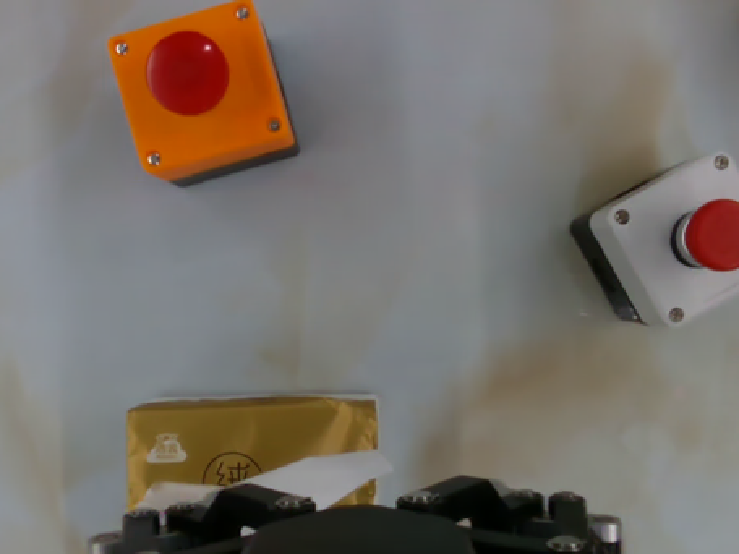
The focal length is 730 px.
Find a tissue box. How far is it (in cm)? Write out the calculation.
Location: (209, 443)
Edge pixels: (128, 458), (375, 400)
Size in pixels = √((375 − 128)² + (458 − 400)²) = 254 px
Physical size ≈ 13.7 cm
Distance = focal length × physical size ÷ size in pixels = 730 × 13.7 ÷ 254 = 39.4 cm
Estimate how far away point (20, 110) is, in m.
0.443
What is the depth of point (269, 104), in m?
0.379
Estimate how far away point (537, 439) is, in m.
0.451
